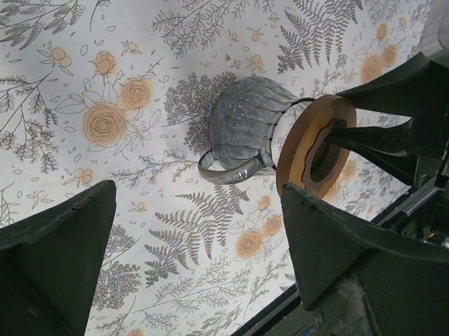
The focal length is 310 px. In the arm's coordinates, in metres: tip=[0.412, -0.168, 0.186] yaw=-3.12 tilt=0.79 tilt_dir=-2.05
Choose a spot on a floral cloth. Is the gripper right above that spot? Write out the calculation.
Floral cloth: at (90, 62)
Going straight down, the gripper lands at: (120, 135)
Offset right in the image: about -0.025 m
Offset up in the image: about 0.068 m
Image right, in the arm's axes = (cos(yaw), sin(yaw)) = (cos(-3.12), sin(-3.12)) = (-1.000, -0.022)
Image up, in the arm's axes = (-sin(yaw), cos(yaw)) = (0.022, -1.000)
Move = offset right * image right + offset up * image up = -0.025 * (-1.000, -0.022) + 0.068 * (0.022, -1.000) = (0.026, -0.067) m
Target = tip + move = (0.412, -0.168) + (0.026, -0.067) = (0.438, -0.235) m
Length of the move = sqrt(0.026^2 + (-0.067)^2) = 0.072 m
Lined up (within 0.02 m)? 0.072 >= 0.02, so no
